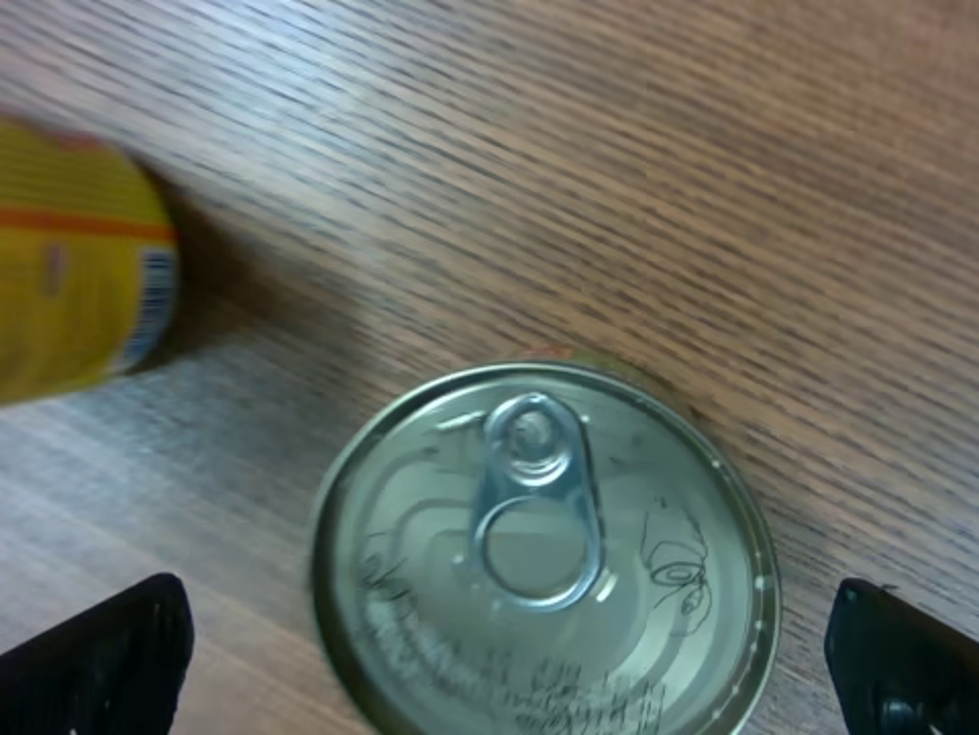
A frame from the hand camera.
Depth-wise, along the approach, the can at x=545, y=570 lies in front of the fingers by 11 millimetres.
